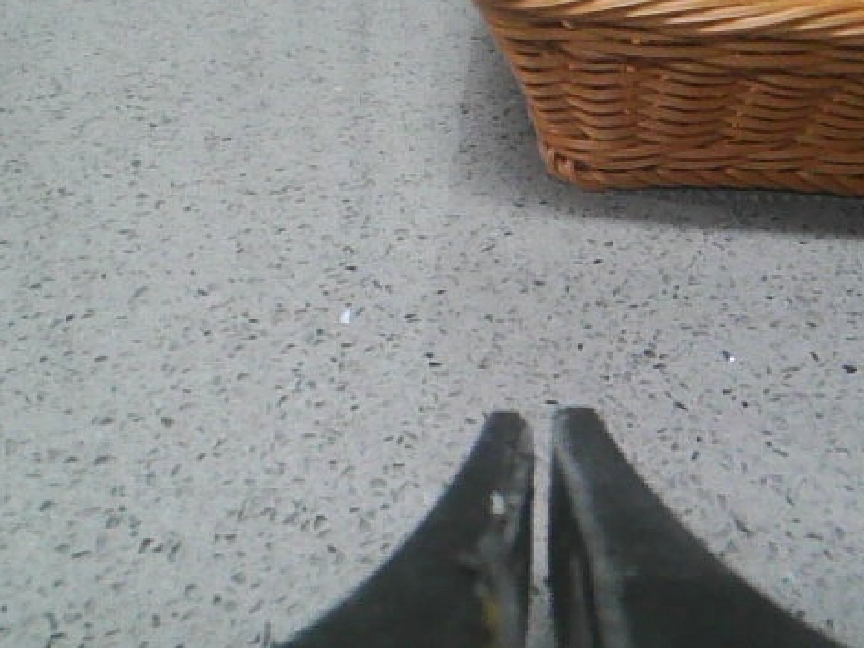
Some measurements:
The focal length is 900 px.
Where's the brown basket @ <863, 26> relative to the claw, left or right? Right.
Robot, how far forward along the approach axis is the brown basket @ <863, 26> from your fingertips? Roughly 0.106 m.
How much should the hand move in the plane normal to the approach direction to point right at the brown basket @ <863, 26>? Right: 0.072 m, up: 0.050 m.
